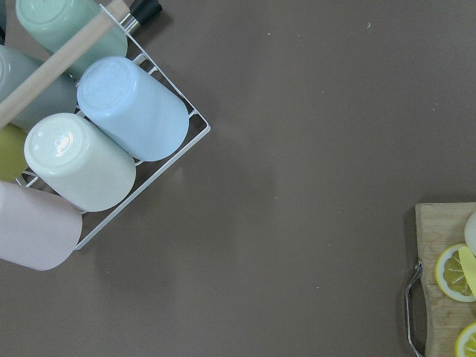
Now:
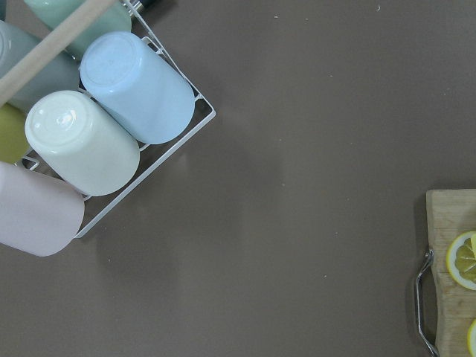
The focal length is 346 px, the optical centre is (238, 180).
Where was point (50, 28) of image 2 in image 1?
[49, 52]
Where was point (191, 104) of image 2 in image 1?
[185, 121]
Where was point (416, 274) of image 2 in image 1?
[405, 286]
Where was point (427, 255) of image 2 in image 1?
[416, 267]
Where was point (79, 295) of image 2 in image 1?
[79, 306]
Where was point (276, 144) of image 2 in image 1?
[269, 158]
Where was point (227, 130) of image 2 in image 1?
[222, 144]
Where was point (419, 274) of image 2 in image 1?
[409, 286]
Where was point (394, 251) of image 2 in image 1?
[384, 262]
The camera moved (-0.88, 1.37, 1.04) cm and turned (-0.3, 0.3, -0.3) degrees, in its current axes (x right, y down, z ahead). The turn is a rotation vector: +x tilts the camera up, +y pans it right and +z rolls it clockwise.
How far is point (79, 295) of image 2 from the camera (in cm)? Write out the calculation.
Match in image 1: (79, 306)
Lens distortion: small
Corrected for the turn = (79, 306) rotated by (0.3, -0.3, 0.3) degrees = (76, 303)
Shift in y = 303 - 295 = 8 px, too small to triangulate
Depth ≈ 40.9 cm
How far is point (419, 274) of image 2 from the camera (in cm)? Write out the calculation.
Match in image 1: (409, 286)
Lens distortion: small
Corrected for the turn = (409, 286) rotated by (0.3, -0.3, 0.3) degrees = (406, 285)
Shift in x = 406 - 419 = -13 px
Pixels from centre = 406 - 238 = 168 px
Depth = (focal length * move right - pixels from centre * move ahead) / shift = (346 * (-0.88) - 168 * 1.04) / (-13) = (-304.48 - 174.72) / (-13) = -479.2 / (-13) = 36.9 cm
